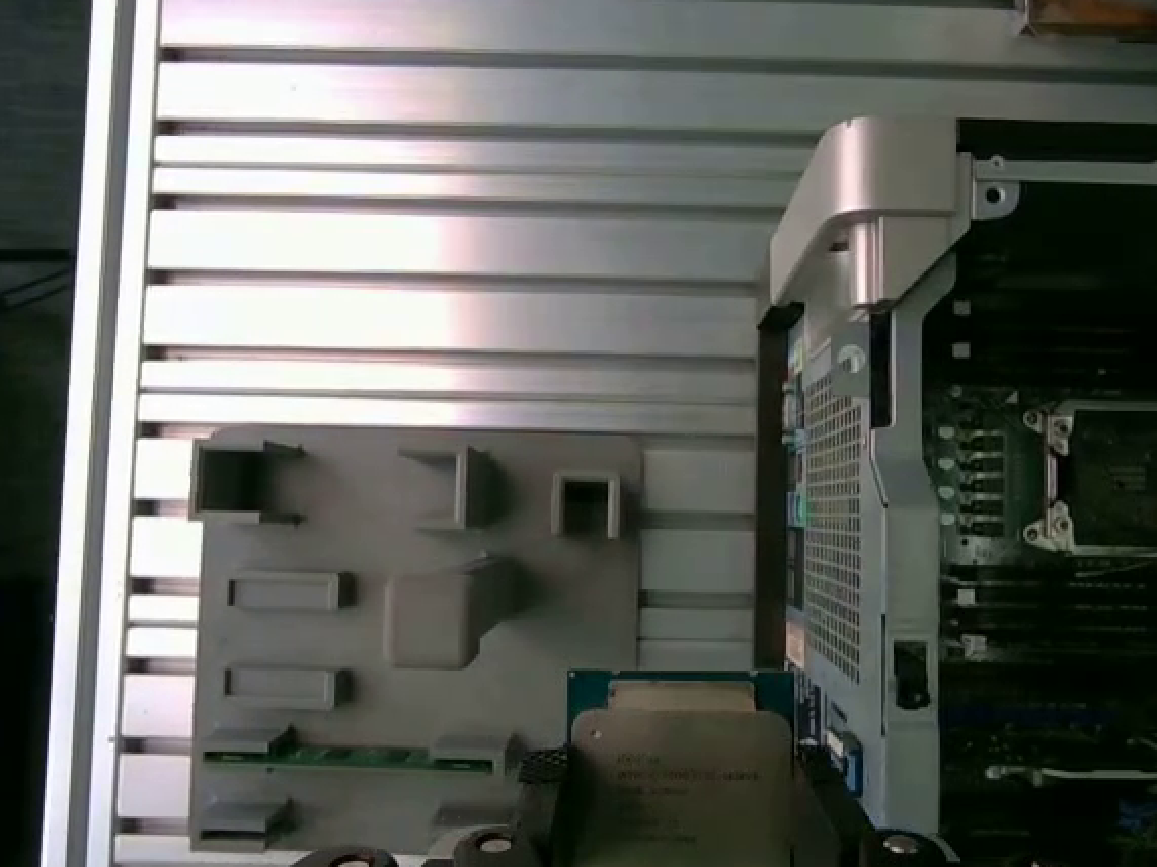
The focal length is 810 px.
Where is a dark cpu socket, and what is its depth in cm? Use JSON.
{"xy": [1123, 479], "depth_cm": 38.4}
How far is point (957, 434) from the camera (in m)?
0.387
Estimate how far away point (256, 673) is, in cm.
38.8
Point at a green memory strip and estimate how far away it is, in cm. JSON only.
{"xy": [363, 752], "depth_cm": 38.5}
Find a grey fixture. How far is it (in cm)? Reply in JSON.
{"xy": [416, 622], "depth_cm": 25.9}
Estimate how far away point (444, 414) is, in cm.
41.1
